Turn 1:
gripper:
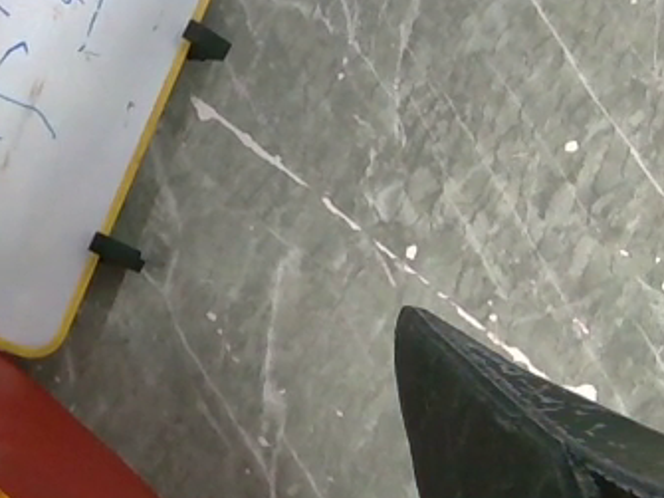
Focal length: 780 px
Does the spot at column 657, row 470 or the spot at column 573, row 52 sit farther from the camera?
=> the spot at column 573, row 52
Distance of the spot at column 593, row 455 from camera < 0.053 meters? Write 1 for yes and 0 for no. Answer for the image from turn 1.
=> 0
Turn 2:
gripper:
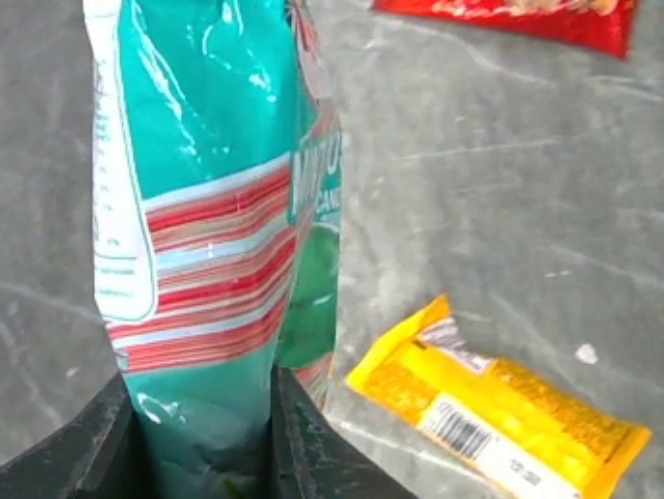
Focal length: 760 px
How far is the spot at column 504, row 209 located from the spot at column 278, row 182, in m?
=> around 0.329 meters
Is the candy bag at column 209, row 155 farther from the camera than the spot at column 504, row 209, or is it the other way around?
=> the spot at column 504, row 209
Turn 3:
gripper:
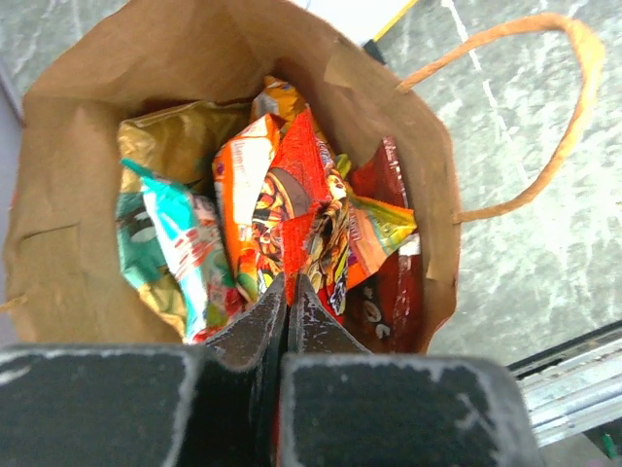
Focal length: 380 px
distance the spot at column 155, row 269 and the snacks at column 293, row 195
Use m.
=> around 0.218 meters
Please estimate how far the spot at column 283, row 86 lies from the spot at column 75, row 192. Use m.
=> around 0.168 meters
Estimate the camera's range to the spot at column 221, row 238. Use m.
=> around 0.322 meters
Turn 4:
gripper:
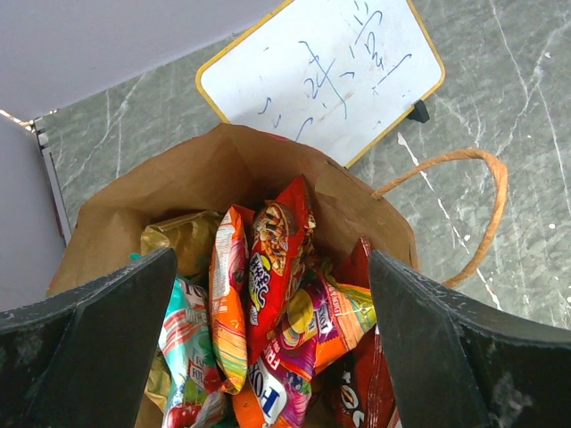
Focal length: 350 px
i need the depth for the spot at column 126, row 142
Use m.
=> around 0.543 meters
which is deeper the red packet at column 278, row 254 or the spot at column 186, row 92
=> the spot at column 186, row 92
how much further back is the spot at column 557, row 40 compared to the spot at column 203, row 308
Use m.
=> around 0.206 meters
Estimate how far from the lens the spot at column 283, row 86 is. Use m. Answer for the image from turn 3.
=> around 0.290 meters
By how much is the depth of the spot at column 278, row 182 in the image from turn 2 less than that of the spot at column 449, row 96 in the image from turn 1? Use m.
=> 0.387 meters
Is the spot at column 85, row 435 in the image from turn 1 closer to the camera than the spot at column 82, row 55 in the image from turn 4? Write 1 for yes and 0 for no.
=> 1
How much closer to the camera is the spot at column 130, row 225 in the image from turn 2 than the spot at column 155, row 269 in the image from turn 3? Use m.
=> 0.226 meters
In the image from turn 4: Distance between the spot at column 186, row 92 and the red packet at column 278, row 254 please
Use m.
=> around 0.388 meters
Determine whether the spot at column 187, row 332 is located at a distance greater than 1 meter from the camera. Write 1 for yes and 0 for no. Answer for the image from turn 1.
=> 0
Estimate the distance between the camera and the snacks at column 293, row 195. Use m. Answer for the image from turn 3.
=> around 0.161 meters
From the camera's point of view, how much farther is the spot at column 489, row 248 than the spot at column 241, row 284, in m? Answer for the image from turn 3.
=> around 0.144 meters
